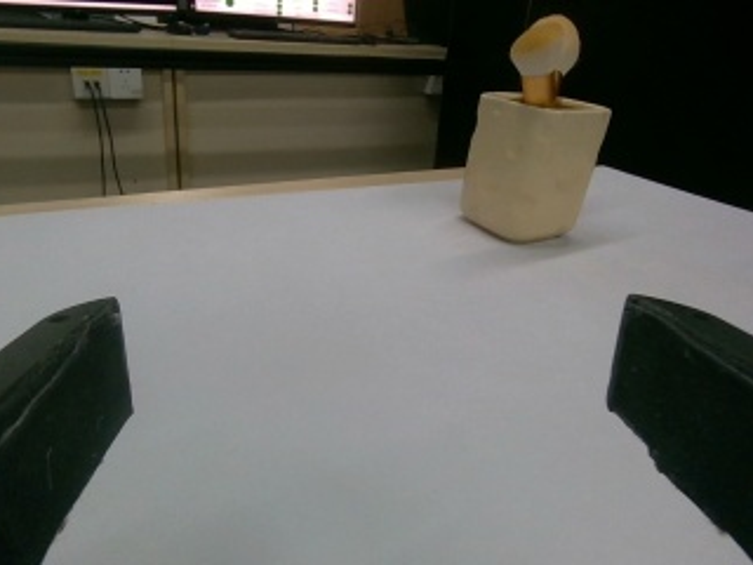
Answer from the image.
Tell me the width of the cream square ceramic cup in the real world. A rough figure will do. Spell it out. ten centimetres
Give me the range from the camera to the cream square ceramic cup. A rough figure will do. Spell it out. thirty-eight centimetres
